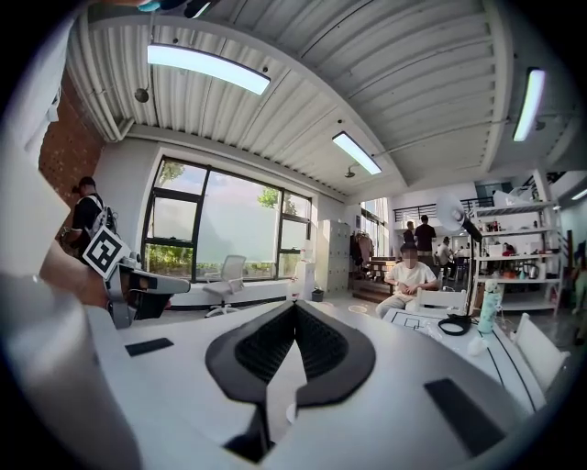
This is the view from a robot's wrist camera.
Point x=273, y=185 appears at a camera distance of 10.3 ft.
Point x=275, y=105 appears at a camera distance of 4.6 ft.
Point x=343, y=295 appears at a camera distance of 10.3 ft.
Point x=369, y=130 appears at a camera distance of 4.8 ft.
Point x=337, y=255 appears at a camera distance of 10.8 ft.
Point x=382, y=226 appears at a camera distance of 17.8 ft.
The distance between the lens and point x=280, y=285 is 9.1 ft.
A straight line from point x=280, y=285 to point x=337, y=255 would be 5.1 ft long.
